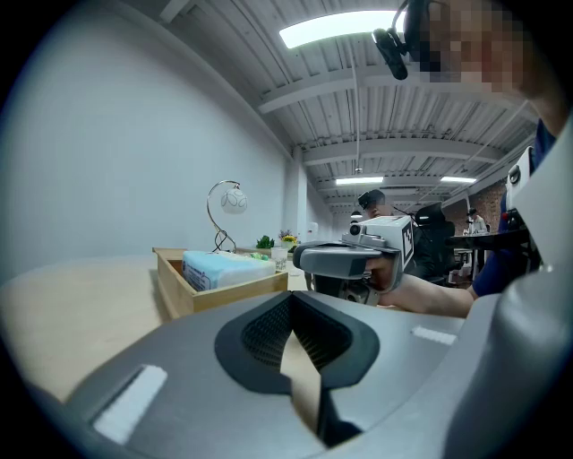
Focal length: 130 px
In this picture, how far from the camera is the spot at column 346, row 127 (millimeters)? Roughly 2151 millimeters.
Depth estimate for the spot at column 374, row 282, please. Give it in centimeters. 15.9 centimeters, roughly.
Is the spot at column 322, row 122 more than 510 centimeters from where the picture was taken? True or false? False
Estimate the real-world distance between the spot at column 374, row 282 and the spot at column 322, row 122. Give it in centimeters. roughly 287.3 centimeters
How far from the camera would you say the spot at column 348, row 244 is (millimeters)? Approximately 184 millimeters.
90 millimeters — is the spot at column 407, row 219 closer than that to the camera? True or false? False
